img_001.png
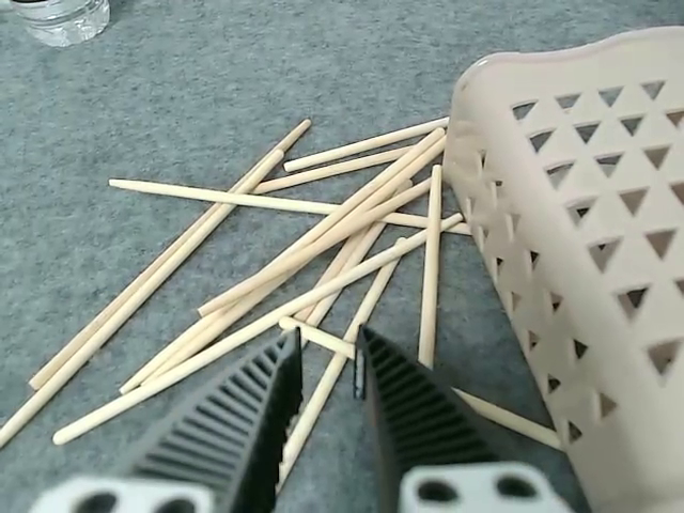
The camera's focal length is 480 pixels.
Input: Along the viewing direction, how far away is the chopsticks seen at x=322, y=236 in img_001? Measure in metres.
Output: 0.233 m
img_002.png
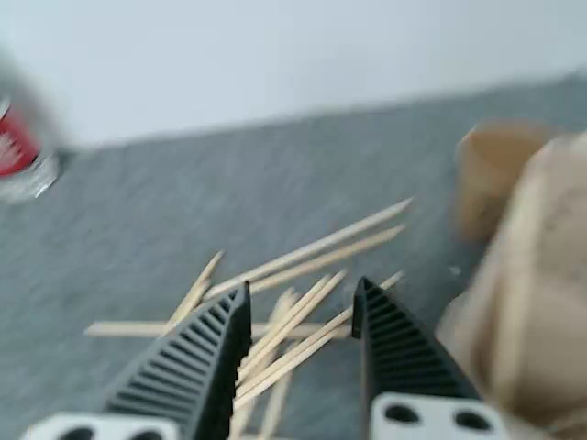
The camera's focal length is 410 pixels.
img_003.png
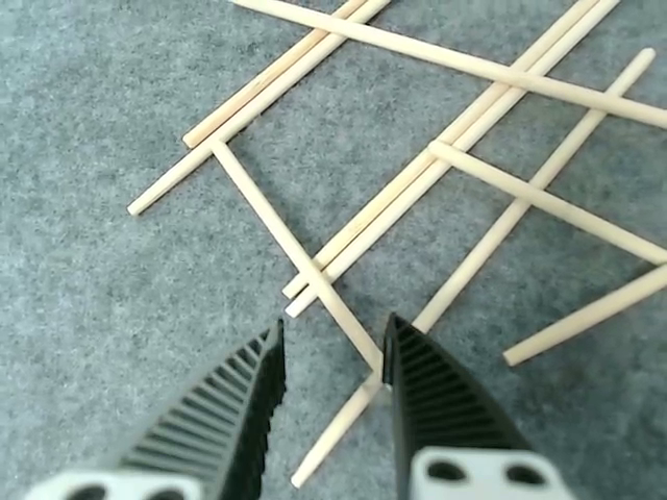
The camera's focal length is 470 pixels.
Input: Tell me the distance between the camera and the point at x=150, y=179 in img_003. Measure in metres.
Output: 0.188 m
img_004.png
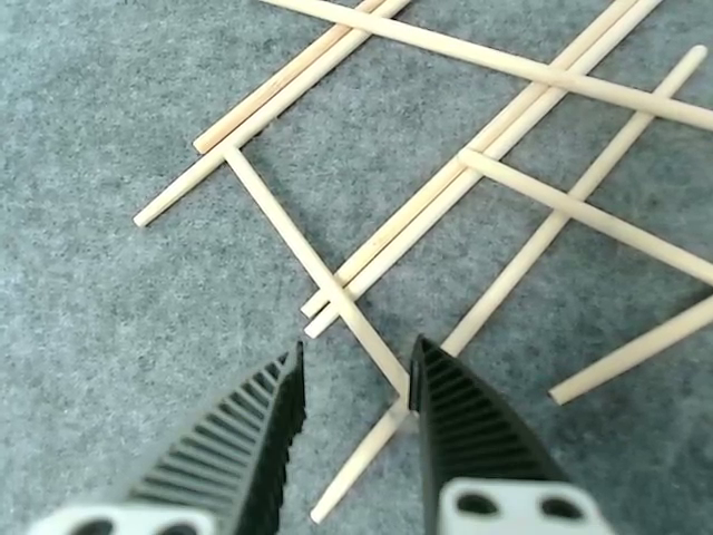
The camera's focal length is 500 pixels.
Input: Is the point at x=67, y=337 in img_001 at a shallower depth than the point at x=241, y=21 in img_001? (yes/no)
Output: Yes
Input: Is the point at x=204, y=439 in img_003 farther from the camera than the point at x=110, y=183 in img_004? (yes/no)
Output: No
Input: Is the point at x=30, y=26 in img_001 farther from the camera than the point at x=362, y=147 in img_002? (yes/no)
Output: No
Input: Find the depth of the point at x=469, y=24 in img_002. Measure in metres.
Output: 0.495 m
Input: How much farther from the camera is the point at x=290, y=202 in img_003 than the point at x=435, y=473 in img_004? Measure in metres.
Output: 0.093 m
